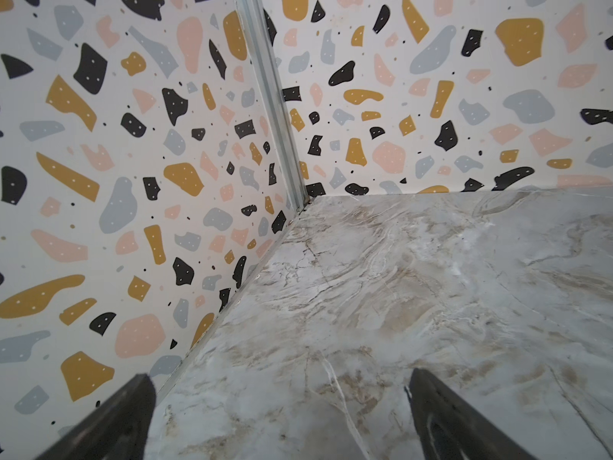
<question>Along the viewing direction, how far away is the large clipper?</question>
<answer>large clipper not found</answer>
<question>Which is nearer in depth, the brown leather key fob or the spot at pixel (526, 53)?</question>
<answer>not in this picture</answer>
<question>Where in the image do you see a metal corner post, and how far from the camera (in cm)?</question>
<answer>(275, 100), 50 cm</answer>
